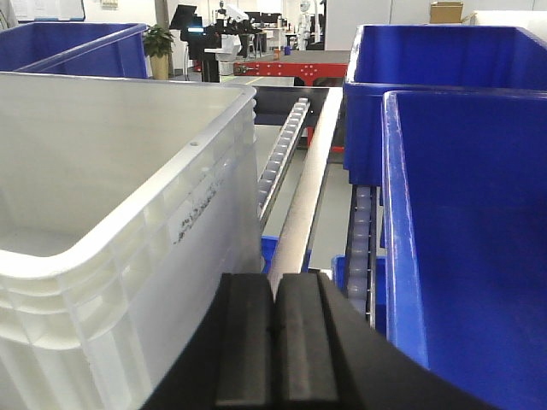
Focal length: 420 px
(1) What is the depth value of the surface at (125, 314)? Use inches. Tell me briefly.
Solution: Relative to the camera, the surface at (125, 314) sits at a depth of 9.6 in.
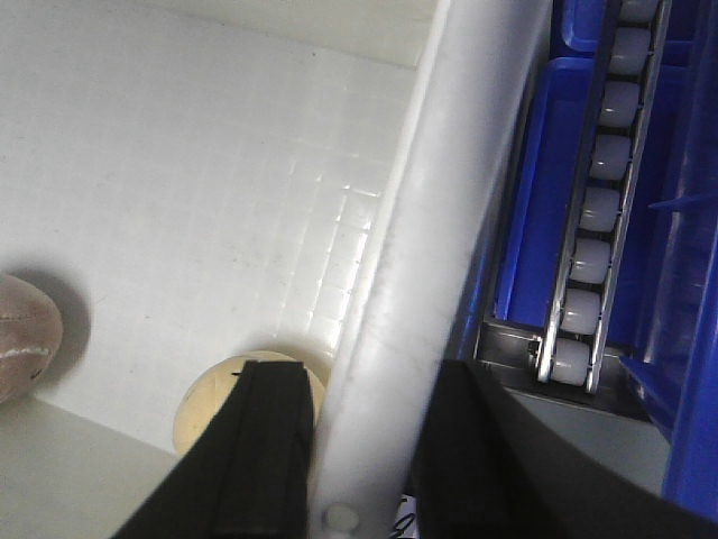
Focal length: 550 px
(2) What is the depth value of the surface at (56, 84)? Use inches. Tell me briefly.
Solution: Relative to the camera, the surface at (56, 84) sits at a depth of 14.5 in.
